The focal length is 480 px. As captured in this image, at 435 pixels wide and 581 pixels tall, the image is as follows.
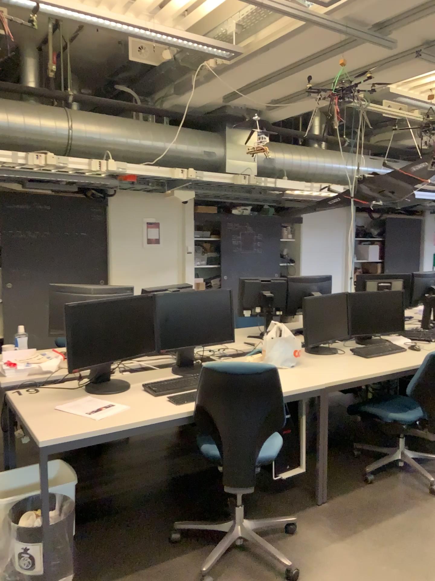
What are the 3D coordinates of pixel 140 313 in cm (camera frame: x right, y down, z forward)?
(-45, 14, 280)

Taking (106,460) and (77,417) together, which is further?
(106,460)

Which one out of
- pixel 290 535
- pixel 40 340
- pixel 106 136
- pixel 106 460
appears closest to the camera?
pixel 290 535

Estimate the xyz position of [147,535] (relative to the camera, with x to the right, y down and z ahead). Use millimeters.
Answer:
(-373, 1291, 2533)

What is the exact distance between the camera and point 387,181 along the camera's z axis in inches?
175

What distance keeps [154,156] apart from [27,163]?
1.09 m

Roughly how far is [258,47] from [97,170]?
174 cm

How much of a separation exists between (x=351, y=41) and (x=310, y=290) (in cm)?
205

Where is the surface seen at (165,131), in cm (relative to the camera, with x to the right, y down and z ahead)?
(-48, -143, 440)

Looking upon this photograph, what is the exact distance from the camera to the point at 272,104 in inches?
176

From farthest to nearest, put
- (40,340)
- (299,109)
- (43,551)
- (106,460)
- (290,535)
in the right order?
(299,109)
(40,340)
(106,460)
(290,535)
(43,551)

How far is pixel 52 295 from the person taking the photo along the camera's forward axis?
3.25 m

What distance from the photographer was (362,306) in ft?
12.8

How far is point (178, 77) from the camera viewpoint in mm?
4082

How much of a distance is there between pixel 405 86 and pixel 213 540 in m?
3.51

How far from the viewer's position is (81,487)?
2.99 m

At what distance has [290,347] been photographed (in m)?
3.28

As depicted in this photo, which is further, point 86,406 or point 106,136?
point 106,136

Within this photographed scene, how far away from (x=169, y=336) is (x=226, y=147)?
255 centimetres

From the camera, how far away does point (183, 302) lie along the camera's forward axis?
119 inches

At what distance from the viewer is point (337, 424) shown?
4055 mm

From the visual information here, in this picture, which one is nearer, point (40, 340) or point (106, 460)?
point (106, 460)

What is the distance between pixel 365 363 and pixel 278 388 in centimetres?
135
